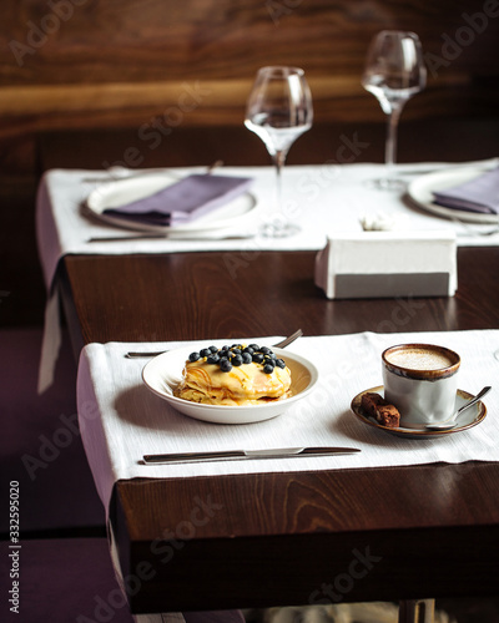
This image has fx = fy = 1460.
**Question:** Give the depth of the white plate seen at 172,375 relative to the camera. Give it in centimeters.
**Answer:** 151

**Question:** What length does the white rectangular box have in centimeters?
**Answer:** 17

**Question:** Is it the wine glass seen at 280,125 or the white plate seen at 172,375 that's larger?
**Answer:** wine glass

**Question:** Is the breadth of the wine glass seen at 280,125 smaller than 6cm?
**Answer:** No

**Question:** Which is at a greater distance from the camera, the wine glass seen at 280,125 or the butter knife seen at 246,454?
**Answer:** wine glass

